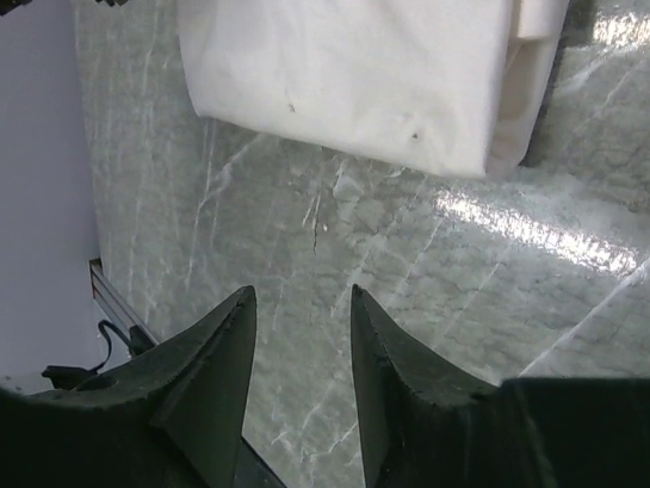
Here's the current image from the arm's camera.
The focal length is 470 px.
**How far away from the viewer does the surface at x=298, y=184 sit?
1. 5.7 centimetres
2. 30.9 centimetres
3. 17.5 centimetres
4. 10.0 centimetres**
2. 30.9 centimetres

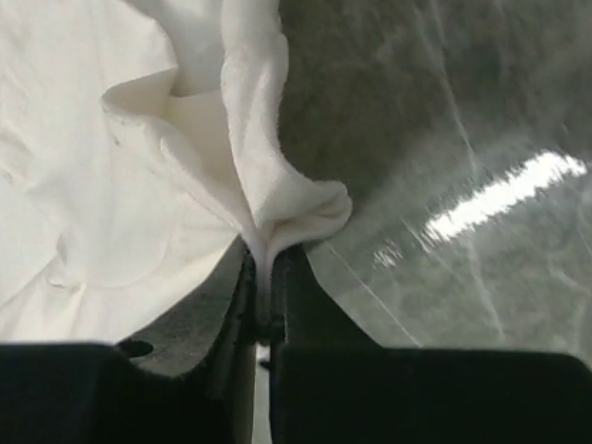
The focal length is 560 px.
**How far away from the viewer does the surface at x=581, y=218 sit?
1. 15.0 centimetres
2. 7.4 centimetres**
1. 15.0 centimetres

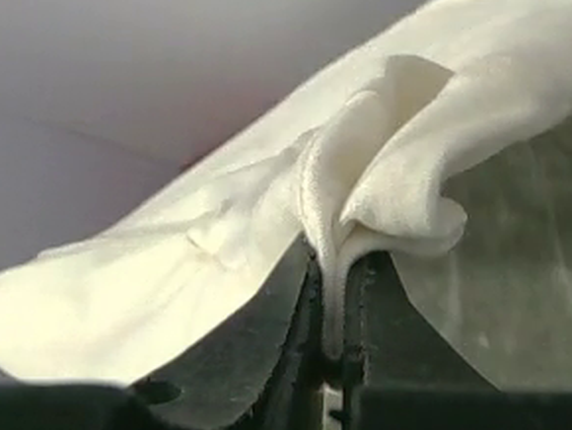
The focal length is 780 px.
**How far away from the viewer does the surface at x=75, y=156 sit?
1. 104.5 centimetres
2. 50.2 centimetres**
1. 104.5 centimetres

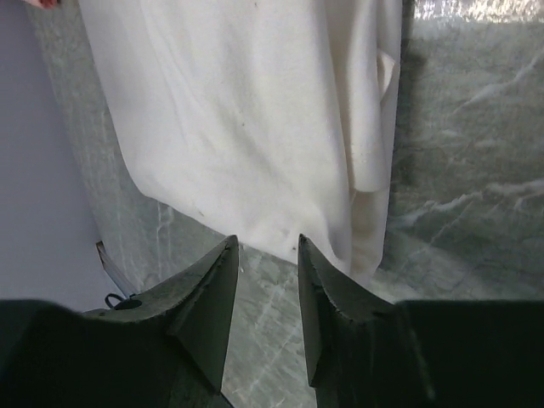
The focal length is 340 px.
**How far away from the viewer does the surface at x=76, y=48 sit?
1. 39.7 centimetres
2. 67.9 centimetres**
1. 39.7 centimetres

